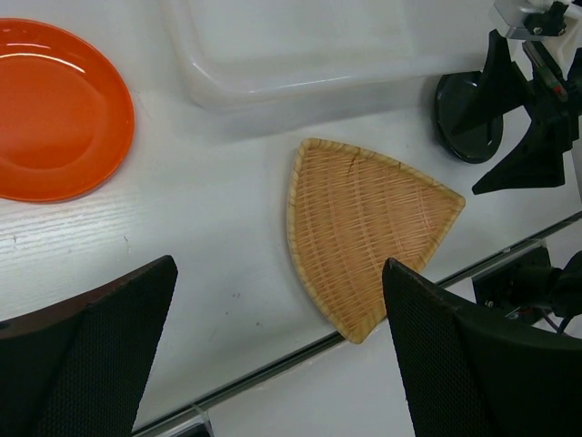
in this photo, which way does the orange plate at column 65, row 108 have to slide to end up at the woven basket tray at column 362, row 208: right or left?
right
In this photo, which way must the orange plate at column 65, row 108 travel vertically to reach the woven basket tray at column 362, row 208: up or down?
down
